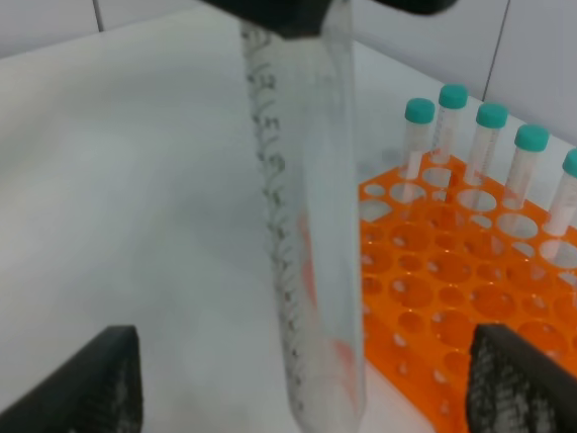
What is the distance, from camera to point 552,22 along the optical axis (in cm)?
59.0

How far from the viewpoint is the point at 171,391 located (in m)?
0.391

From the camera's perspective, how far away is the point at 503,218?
451 mm

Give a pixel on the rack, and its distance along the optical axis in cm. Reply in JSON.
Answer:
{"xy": [468, 301], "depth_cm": 38.4}

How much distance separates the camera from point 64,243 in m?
0.487

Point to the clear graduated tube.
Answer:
[306, 271]

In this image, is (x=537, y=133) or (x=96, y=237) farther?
(x=96, y=237)

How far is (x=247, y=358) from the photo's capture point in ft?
1.350

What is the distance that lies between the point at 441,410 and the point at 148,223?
0.271 metres

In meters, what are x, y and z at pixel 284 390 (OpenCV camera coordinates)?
(-0.003, 0.111, 0.395)

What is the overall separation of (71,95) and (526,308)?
0.500 metres

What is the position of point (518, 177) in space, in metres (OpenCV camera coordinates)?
(0.163, -0.028, 0.439)

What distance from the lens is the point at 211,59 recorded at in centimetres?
73.0

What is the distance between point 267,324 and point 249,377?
0.148 ft

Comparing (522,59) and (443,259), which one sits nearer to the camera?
(443,259)

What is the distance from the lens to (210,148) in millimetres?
593

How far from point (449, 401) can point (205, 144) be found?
0.344 m

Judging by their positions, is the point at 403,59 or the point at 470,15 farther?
the point at 403,59

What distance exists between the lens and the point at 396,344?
37.7 centimetres
